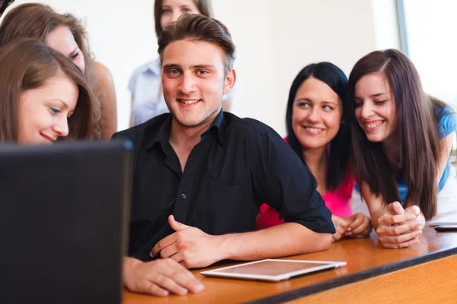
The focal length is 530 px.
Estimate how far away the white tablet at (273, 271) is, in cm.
109.9
